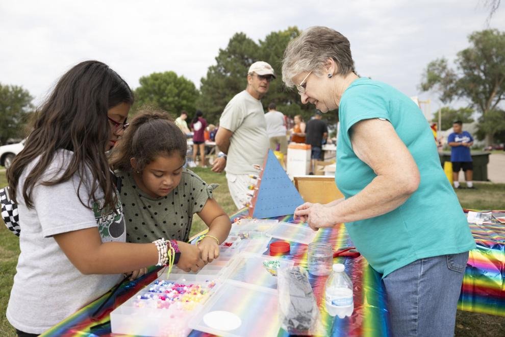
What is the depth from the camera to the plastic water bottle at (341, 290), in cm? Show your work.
Edges: (338, 263), (340, 318)
True span across the line of sight ≈ 16.5 cm
Span in pixels = √((340 − 338)² + (318 − 263)²) = 55 px
Focal length ≈ 370 px
Depth = focal length × true span ÷ span in pixels = 370 × 16.5 ÷ 55 = 111.0 cm
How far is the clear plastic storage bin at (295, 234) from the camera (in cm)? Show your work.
Edges: (270, 229), (315, 237)
True span across the line of sight ≈ 25.0 cm
Span in pixels = √((315 − 270)² + (237 − 229)²) = 46 px
Depth = focal length × true span ÷ span in pixels = 370 × 25.0 ÷ 46 = 201.1 cm
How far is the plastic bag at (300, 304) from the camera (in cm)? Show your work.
Edges: (293, 265), (301, 335)
True span across the line of sight ≈ 19.3 cm
Span in pixels = √((301 − 293)² + (335 − 265)²) = 70 px
Depth = focal length × true span ÷ span in pixels = 370 × 19.3 ÷ 70 = 102.0 cm
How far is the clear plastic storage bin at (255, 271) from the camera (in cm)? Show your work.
Edges: (226, 276), (293, 261)
True span across the line of sight ≈ 26.4 cm
Span in pixels = √((293 − 226)² + (276 − 261)²) = 69 px
Depth = focal length × true span ÷ span in pixels = 370 × 26.4 ÷ 69 = 141.6 cm
